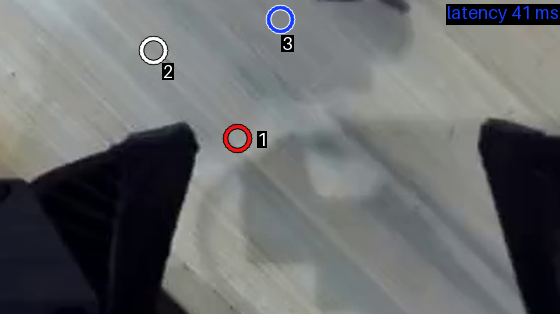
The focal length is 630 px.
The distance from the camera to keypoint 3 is 38.8 centimeters.
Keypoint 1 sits 40.0 centimeters from the camera.
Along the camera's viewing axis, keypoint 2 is 39.8 centimeters out.
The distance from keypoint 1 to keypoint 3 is 7.9 centimeters.
